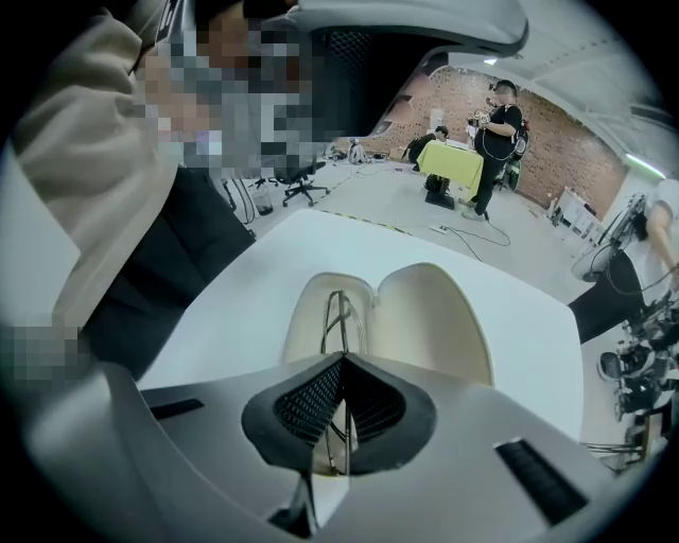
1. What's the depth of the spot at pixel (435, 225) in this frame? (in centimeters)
159.2 centimeters
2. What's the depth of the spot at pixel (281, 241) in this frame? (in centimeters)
27.2 centimeters
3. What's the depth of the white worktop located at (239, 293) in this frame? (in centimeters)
20.8 centimeters
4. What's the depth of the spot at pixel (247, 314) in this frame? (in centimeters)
18.7 centimeters
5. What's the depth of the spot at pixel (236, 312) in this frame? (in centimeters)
18.9 centimeters
